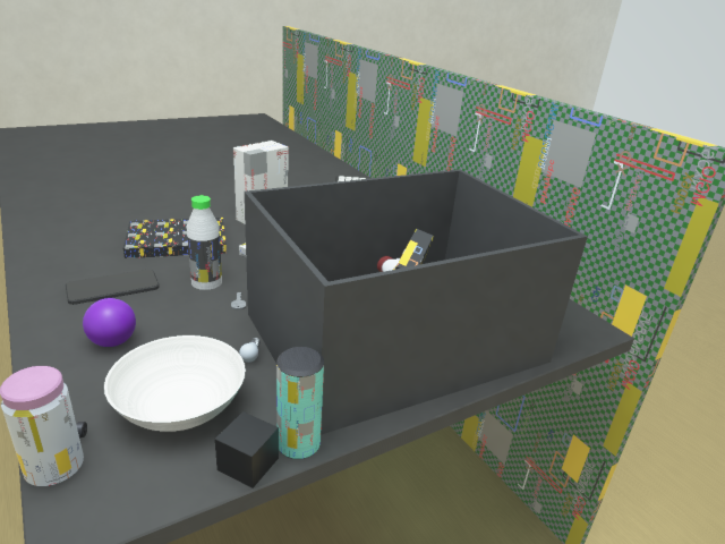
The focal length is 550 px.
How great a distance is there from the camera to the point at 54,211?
123.5cm

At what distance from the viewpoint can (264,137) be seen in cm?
188.1

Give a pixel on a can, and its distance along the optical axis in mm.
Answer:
(299, 401), 615 mm

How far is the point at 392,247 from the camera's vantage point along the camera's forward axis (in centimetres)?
99.7

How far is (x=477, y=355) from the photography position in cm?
77.5

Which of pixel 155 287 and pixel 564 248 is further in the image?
pixel 155 287

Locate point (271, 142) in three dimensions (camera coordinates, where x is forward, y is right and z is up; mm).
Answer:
(1240, -206, 293)

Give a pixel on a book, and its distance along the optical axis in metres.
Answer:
(161,238), 1.105 metres

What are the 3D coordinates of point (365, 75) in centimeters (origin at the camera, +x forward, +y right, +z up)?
(166.4, 0.9, 59.5)

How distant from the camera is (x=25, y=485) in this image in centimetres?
60.4

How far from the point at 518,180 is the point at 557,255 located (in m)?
0.503

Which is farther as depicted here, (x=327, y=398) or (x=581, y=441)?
(x=581, y=441)

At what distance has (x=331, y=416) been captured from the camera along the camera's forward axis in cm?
69.4

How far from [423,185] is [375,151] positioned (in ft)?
2.518

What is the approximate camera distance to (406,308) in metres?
0.667

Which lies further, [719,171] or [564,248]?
[719,171]

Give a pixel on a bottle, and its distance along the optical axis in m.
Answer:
(204, 246), 0.947 m

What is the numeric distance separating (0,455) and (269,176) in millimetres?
1025

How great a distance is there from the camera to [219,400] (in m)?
0.729

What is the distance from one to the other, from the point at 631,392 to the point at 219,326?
2.598 feet

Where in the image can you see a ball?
(109, 322)
